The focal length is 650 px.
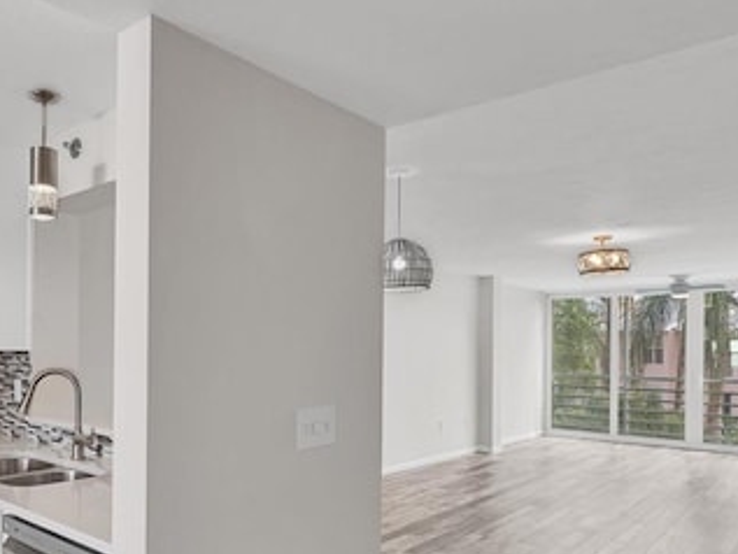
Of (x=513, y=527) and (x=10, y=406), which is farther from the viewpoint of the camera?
(x=513, y=527)

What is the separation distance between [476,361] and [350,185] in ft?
24.6

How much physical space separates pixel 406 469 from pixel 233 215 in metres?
6.29

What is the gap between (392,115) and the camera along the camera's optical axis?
88.3 inches

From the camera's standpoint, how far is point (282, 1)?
1533 mm

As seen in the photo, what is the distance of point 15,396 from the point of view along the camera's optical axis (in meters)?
3.23

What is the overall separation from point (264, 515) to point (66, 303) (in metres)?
2.00

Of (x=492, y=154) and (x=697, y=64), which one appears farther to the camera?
(x=492, y=154)

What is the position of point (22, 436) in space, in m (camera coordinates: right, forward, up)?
(-1.83, 3.08, -0.83)

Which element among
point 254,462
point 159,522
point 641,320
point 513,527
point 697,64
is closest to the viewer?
point 159,522

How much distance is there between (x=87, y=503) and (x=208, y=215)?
40.5 inches

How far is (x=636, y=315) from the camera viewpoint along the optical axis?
10.6 metres

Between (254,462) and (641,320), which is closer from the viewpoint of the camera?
(254,462)

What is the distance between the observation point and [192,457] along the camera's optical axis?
1.50 m

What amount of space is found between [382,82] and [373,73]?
69 mm

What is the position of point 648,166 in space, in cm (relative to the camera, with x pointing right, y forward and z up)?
(150, 404, 58)

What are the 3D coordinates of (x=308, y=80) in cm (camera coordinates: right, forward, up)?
(-19, 193, 55)

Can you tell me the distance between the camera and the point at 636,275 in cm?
919

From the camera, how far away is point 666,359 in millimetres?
10342

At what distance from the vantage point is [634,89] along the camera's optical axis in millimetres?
2962

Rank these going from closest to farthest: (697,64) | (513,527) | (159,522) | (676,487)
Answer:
1. (159,522)
2. (697,64)
3. (513,527)
4. (676,487)

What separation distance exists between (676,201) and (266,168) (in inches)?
151

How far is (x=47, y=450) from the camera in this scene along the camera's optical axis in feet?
9.18
